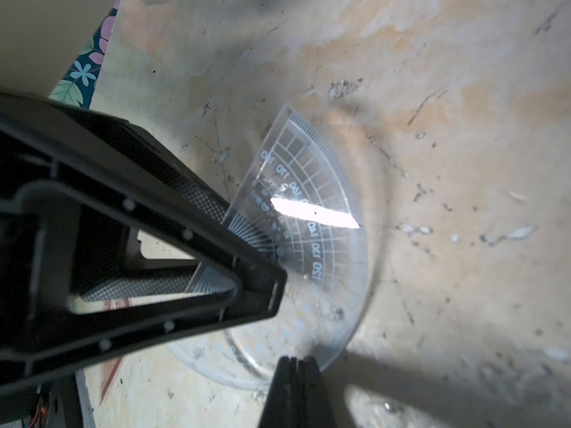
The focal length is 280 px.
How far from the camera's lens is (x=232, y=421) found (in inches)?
4.39

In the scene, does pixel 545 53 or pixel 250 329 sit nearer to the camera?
pixel 545 53

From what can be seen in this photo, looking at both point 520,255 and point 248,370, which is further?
point 248,370

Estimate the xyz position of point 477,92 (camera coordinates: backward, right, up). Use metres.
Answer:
(-0.073, 0.051, 0.030)

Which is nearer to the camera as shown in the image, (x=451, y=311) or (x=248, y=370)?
(x=451, y=311)

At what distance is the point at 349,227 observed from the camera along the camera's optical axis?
0.090m

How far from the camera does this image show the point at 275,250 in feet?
0.364

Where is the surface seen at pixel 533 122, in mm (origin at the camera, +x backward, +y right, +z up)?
(-64, 59, 20)

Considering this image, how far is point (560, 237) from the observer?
2.29 inches

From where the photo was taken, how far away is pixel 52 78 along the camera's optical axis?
82mm

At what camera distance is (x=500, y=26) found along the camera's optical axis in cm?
7.1

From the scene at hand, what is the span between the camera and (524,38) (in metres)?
0.068

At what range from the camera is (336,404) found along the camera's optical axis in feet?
0.275

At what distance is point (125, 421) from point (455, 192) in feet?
0.694

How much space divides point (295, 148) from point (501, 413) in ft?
0.301

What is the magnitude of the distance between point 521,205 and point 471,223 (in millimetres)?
11

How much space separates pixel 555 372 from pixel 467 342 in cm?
1.6

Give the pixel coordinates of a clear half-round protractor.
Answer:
[320, 246]
